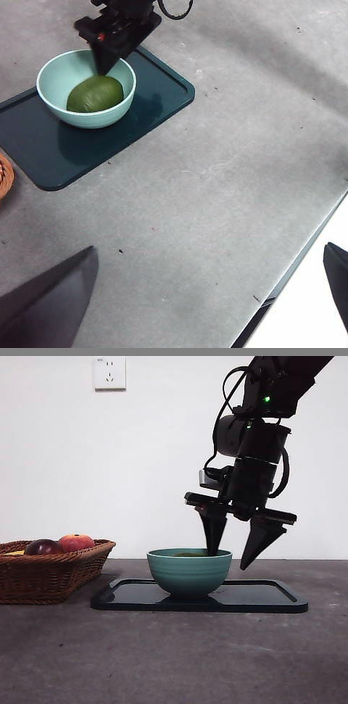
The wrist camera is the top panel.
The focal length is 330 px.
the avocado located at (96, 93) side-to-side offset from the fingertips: 15.0 centimeters left
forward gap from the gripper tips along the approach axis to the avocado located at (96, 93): 33.0 centimeters
